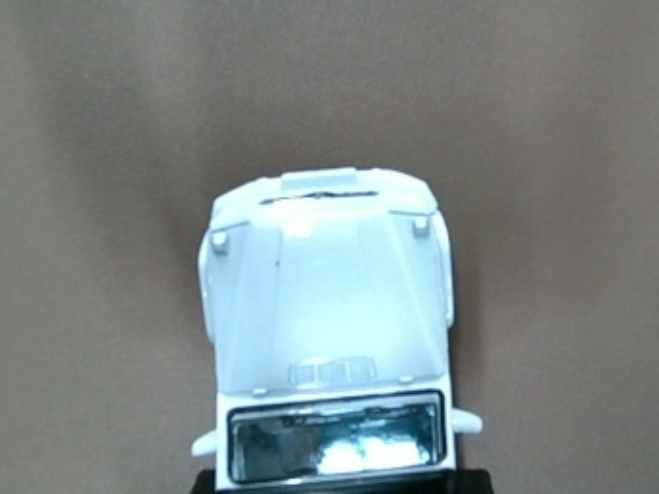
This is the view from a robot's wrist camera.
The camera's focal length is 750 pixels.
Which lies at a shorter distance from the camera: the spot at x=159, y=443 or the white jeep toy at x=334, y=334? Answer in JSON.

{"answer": "white jeep toy at x=334, y=334"}

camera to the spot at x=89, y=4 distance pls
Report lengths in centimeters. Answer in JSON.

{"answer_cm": 16.1}

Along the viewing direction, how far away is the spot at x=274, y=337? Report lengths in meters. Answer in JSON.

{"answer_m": 0.141}

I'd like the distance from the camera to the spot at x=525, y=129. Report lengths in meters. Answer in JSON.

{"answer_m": 0.166}

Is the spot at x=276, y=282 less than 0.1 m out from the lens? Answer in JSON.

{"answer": false}

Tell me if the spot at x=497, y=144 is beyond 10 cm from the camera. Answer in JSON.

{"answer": true}

